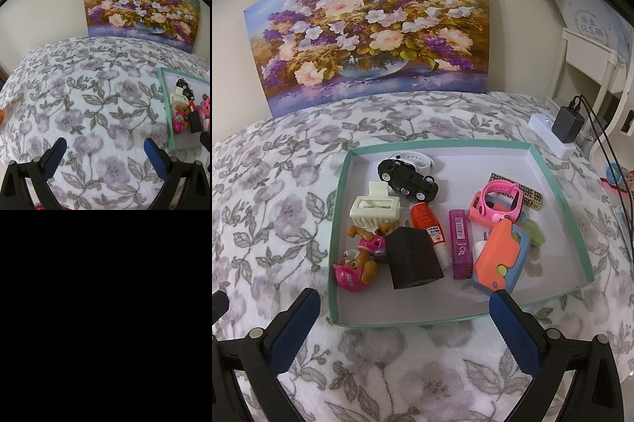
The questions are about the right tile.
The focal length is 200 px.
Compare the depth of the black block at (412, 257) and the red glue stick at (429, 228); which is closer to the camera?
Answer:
The black block
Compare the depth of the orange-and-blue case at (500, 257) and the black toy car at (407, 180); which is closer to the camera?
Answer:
The orange-and-blue case
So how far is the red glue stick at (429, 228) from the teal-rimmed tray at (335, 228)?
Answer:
4.0 inches
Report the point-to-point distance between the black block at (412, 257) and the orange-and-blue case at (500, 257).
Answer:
3.0 inches
